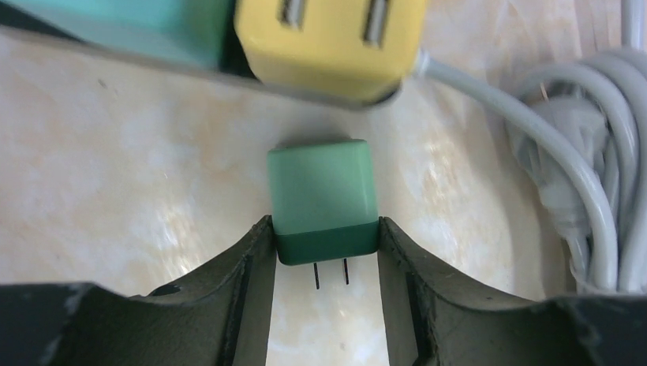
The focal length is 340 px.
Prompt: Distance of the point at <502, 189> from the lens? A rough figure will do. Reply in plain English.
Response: The point at <502, 189> sits about 158 millimeters away.

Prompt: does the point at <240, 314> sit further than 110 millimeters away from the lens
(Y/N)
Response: N

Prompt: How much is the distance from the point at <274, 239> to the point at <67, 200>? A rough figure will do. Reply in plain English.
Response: Around 93 millimeters, point to point.

